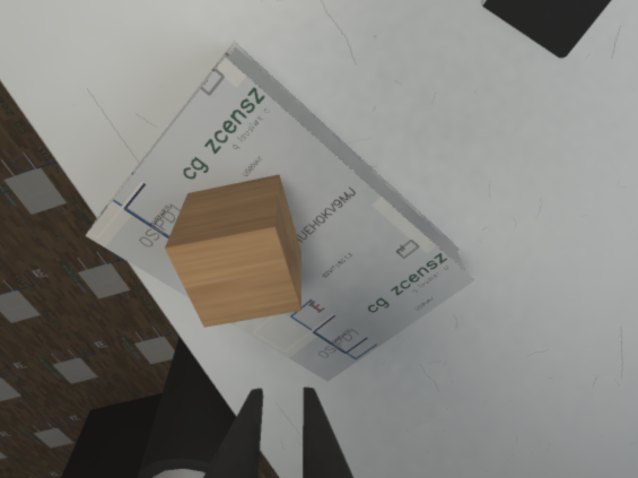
Determine whether the book at <329, 209> is located at a distance greater than 50 cm from the camera. True or false?

false

how far past the cube at <237, 252> is the spot at <265, 429>, depth-wise

21.0 cm

Which is further into the scene, the spot at <574, 316> or the spot at <138, 441>?

the spot at <138, 441>

The spot at <263, 272>: less than 44 cm from camera? True or false?

true

So how far away from us is the spot at <225, 36> in this picture?

22.2 cm

is the spot at <138, 340> behind the spot at <352, 75> depth-wise
True or false?

true

